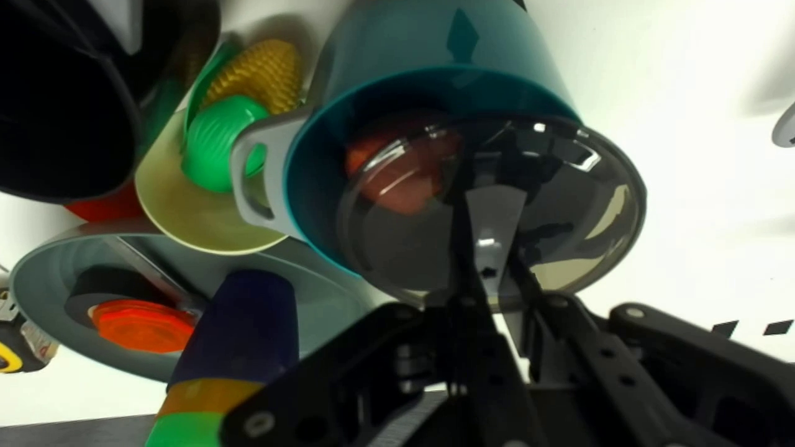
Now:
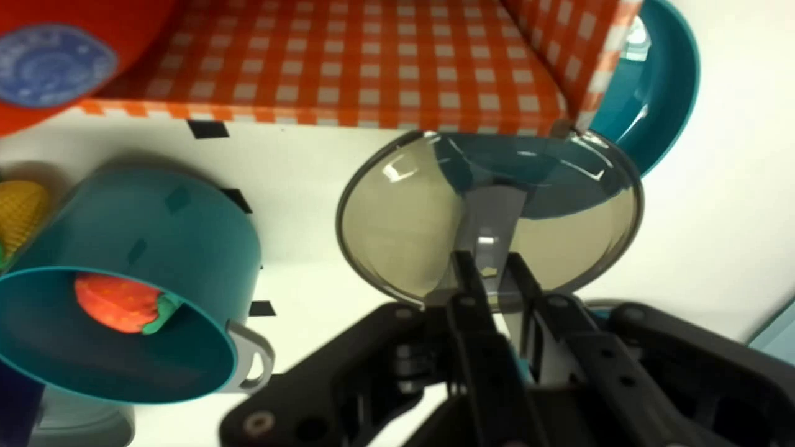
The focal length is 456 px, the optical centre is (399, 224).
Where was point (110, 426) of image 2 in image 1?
hidden
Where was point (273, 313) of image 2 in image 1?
hidden
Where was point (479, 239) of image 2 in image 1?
moved
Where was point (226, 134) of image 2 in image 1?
out of view
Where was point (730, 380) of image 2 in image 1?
on the gripper
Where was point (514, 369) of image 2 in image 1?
on the gripper
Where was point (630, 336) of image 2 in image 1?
on the gripper
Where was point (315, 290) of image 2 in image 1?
hidden
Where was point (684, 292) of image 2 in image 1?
out of view
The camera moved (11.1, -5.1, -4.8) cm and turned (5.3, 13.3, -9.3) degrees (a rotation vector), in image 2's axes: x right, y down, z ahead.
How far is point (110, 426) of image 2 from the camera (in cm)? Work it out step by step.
Same point in image 1: hidden, so can't triangulate
Depth by eye ≈ 39.5 cm
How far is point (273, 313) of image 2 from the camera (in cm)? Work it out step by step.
Same point in image 1: hidden, so can't triangulate
Depth by eye ≈ 33.6 cm
